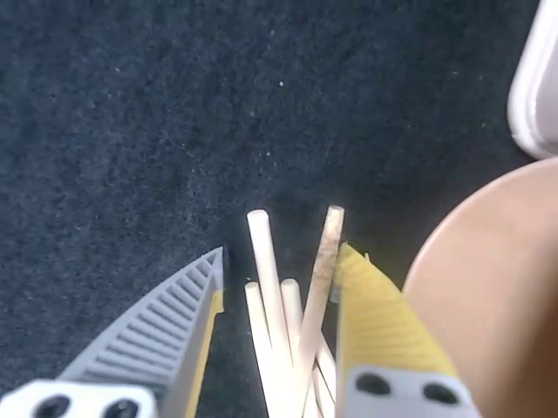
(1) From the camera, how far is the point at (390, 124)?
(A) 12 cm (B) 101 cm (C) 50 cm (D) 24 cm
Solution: (A) 12 cm
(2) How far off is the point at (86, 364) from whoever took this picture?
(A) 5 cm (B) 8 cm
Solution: (B) 8 cm
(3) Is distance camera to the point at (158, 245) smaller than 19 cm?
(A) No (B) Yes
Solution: (B) Yes
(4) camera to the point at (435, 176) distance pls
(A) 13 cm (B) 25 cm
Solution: (A) 13 cm
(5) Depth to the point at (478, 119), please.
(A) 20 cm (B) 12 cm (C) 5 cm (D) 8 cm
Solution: (B) 12 cm
